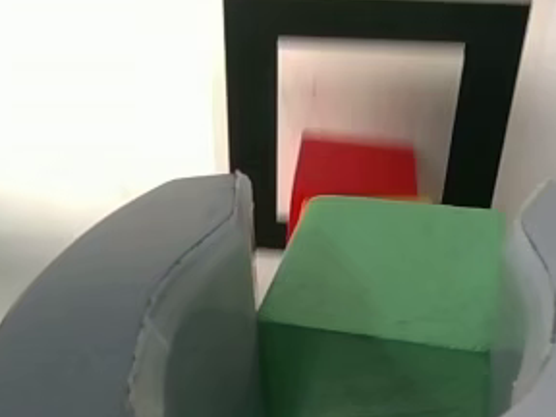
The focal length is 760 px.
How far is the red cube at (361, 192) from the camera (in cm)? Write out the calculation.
Real size ≈ 4.0 cm
Opposite edges: (292, 184), (414, 199)
Apparent size = sqrt((414 - 292)^2 + (199 - 184)^2) = 123 px
Depth = focal length * real size / apparent size = 760 * 4.0 / 123 = 24.7 cm
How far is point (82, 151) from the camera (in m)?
0.29
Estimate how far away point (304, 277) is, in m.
0.12
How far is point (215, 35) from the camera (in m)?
0.25
